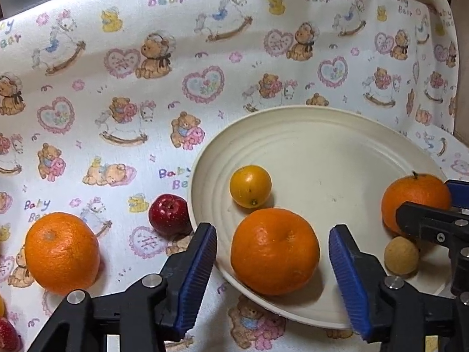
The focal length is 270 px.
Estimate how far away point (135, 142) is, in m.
0.211
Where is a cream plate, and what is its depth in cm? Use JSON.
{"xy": [315, 139], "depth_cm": 23.6}
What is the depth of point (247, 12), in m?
0.193
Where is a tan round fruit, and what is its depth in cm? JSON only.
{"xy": [401, 255], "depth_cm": 13.5}
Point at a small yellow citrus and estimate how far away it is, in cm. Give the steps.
Location: (251, 186)
Opposite edges: (230, 193), (271, 181)
Apparent size = √((271 - 230)² + (193 - 181)²) = 43 px
Physical size ≈ 2.8 cm
Depth = focal length × physical size / apparent size = 270 × 2.8 / 43 = 17.6 cm
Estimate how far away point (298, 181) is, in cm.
20.3
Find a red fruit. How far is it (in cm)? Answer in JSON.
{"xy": [169, 216], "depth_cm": 15.5}
